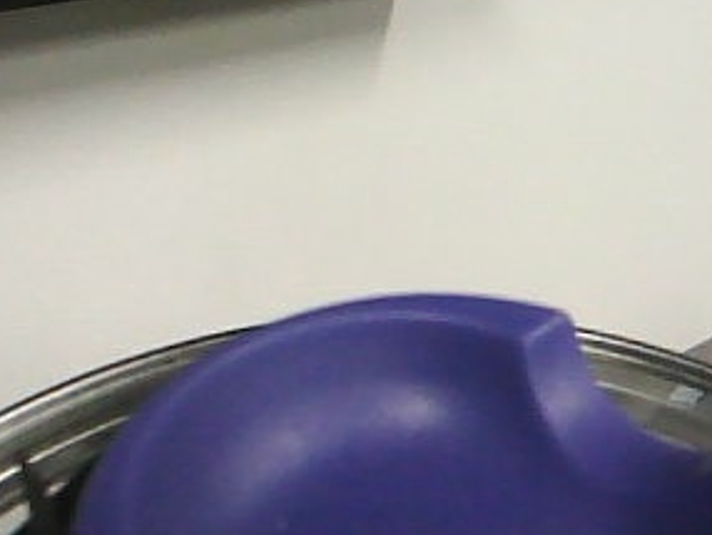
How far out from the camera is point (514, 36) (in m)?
0.64

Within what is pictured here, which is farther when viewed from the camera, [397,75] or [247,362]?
[397,75]

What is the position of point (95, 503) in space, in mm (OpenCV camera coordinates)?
(-20, 19, 101)

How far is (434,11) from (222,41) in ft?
0.39

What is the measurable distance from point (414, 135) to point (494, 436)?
1.668 feet

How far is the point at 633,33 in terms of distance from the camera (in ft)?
2.27

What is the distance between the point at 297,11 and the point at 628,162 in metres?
0.26

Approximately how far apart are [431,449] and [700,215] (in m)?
0.69

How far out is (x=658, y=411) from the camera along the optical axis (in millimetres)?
194

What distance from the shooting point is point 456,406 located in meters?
0.12

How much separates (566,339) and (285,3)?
0.45 metres

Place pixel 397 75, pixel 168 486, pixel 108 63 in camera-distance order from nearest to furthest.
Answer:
pixel 168 486
pixel 108 63
pixel 397 75

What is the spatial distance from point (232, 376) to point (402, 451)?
18 millimetres

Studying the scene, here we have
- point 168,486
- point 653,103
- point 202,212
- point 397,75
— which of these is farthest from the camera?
point 653,103

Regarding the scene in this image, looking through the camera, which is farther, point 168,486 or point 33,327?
point 33,327

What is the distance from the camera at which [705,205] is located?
77.7cm

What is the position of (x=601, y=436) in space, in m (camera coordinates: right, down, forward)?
(0.023, 0.016, 0.114)

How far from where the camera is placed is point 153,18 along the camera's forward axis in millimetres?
517

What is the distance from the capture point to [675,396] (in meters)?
0.19

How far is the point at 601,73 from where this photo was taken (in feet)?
2.25

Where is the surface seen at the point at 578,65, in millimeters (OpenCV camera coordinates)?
(125, -113, 675)

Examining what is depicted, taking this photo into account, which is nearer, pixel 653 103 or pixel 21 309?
pixel 21 309

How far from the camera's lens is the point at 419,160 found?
62.4cm
